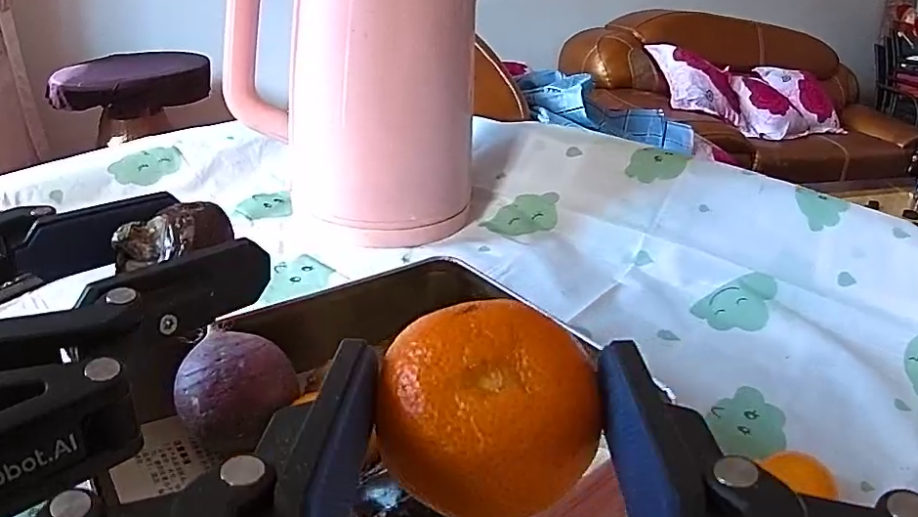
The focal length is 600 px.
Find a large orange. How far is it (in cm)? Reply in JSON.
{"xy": [489, 412], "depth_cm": 10.0}
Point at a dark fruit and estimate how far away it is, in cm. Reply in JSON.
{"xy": [236, 391], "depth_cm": 19.9}
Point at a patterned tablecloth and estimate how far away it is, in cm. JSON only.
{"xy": [771, 290], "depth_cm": 36.4}
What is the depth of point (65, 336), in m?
0.09
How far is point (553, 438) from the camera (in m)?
0.10
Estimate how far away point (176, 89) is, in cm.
177.7
